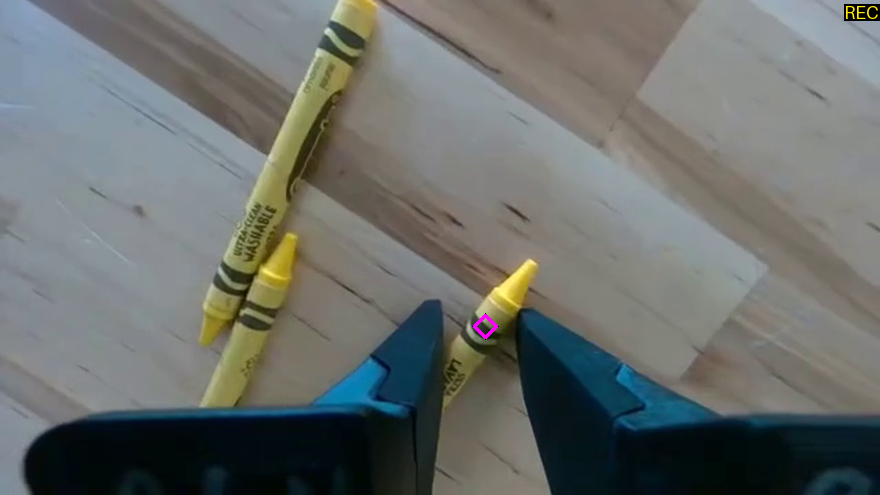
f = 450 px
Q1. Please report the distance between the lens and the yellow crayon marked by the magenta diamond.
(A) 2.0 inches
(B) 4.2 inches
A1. B

